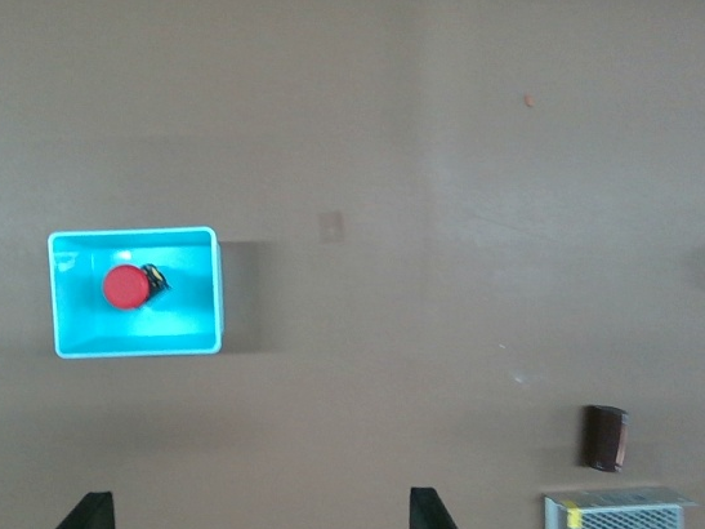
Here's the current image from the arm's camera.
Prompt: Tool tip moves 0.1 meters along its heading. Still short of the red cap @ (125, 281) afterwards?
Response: Yes.

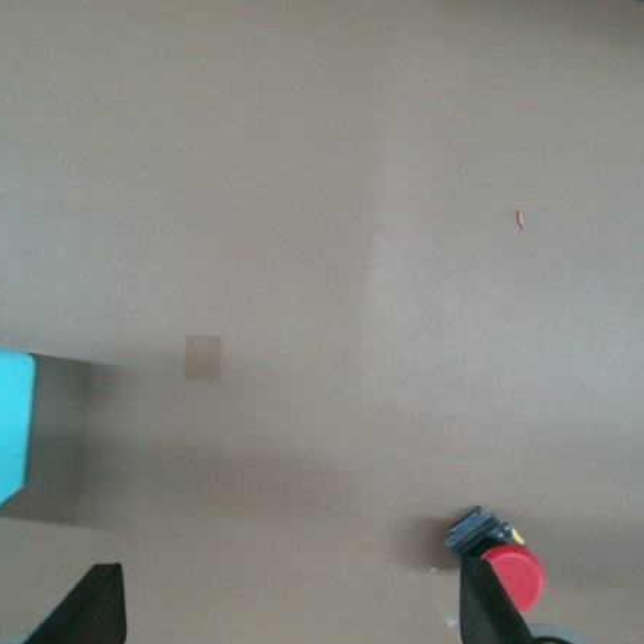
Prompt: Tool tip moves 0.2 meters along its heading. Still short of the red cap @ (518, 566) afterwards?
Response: No.

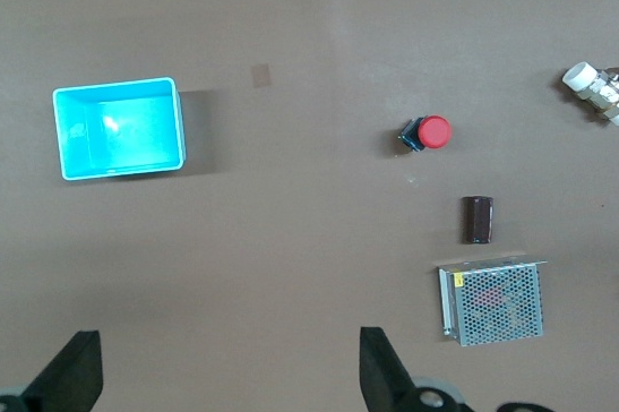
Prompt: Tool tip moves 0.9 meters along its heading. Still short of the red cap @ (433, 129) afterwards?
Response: No.

